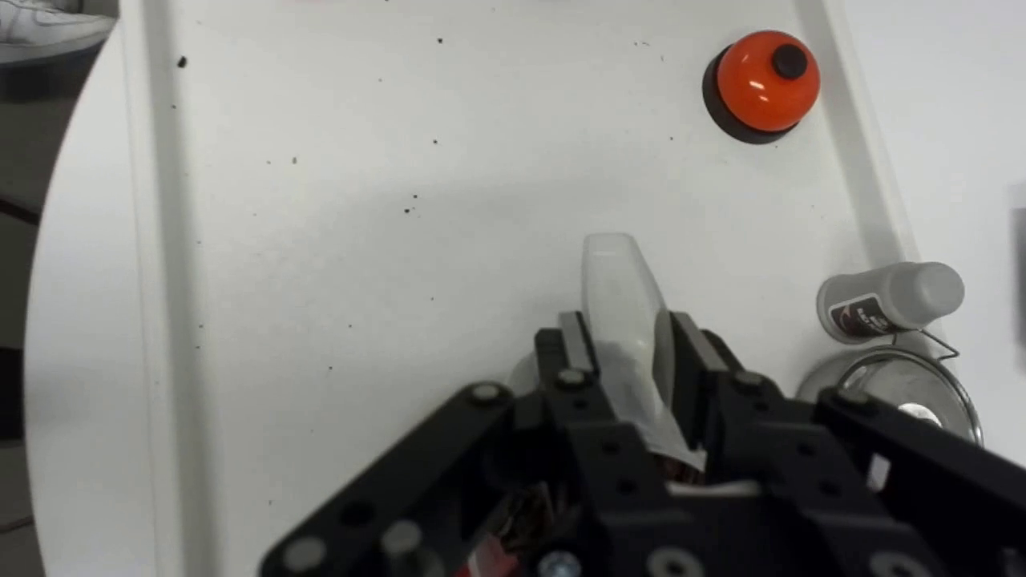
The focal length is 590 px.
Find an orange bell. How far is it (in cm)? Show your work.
Pixel: (760, 81)
Edge pixels: (725, 49), (797, 121)
Size in the image = sqrt((797 - 725)^2 + (121 - 49)^2) = 102 px
Actual size ≈ 6.4 cm
Distance from the camera = focal length * actual size / size in the image = 590 * 6.4 / 102 = 37.0 cm
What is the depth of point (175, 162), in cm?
33.0
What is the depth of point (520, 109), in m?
0.371
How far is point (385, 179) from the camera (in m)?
0.351
